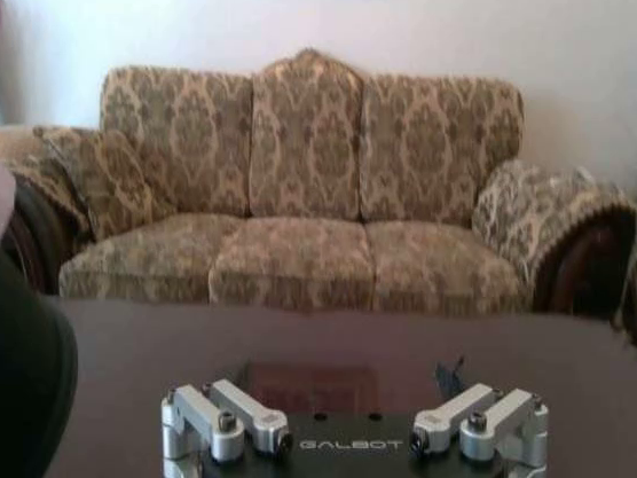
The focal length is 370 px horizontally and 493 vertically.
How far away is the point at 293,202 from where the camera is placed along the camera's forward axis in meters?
1.806

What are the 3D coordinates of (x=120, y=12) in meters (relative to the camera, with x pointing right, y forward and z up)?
(-1.080, 2.046, 0.931)

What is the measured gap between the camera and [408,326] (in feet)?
2.784

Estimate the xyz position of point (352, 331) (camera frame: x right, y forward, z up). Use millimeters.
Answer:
(75, 824, -154)

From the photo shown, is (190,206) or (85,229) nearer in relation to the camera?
(85,229)

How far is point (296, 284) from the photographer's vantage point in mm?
1245

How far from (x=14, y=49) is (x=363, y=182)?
204.4 cm

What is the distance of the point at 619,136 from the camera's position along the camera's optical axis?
2038mm

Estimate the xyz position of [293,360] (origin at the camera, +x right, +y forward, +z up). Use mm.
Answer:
(-47, 717, -175)

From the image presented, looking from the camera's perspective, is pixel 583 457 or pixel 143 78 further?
pixel 143 78

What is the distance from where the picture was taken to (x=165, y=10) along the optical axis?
2037mm

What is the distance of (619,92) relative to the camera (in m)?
1.998

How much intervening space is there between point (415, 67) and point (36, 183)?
177.6cm

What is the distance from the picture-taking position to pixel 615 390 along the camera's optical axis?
65.8cm

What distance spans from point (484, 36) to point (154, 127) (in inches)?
68.33

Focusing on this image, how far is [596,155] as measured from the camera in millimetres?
2062

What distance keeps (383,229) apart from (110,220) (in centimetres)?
112.2

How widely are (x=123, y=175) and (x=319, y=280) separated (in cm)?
93.2

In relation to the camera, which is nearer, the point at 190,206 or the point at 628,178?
the point at 190,206

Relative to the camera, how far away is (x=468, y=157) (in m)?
1.746

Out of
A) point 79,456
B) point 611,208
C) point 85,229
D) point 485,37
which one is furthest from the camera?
point 485,37

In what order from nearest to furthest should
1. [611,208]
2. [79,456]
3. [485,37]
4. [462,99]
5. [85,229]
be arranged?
[79,456] < [611,208] < [85,229] < [462,99] < [485,37]

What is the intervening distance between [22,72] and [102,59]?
1.577 ft
